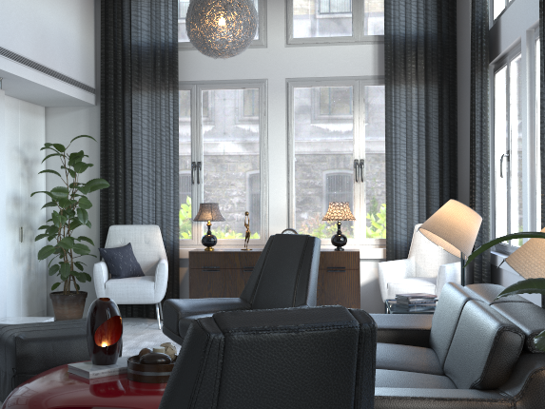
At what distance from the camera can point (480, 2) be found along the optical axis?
650 cm

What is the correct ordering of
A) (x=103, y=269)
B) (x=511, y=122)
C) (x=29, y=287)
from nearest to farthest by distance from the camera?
(x=511, y=122), (x=103, y=269), (x=29, y=287)

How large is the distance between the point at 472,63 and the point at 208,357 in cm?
583

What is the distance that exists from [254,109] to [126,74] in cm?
117

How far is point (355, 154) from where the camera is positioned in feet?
24.0

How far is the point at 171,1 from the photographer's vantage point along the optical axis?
734cm

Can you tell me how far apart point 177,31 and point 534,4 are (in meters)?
3.21

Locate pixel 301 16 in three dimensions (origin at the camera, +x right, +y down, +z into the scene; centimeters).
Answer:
(25, -164, 736)

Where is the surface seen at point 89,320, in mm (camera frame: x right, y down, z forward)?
(-771, 488, 3521)

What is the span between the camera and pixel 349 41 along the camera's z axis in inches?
287

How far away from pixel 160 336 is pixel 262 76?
2.48 m

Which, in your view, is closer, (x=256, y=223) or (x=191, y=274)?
(x=191, y=274)

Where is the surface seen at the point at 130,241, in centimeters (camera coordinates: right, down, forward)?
(-121, 31, 716)

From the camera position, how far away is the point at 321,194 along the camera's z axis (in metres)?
7.36

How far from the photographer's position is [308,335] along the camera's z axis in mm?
1584

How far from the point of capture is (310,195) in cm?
736

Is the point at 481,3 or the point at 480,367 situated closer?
the point at 480,367

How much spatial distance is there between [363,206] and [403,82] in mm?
1104

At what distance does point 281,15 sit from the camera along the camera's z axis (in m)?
7.35

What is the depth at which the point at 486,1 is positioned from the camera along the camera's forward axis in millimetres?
6335

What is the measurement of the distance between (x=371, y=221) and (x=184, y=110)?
6.24ft

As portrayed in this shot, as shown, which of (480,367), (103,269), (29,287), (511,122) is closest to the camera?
(480,367)
